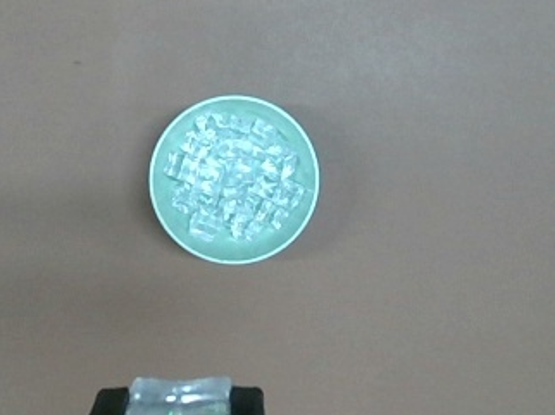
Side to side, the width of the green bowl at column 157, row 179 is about 13.8 centimeters.
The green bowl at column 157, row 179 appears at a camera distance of 54.4 centimeters.
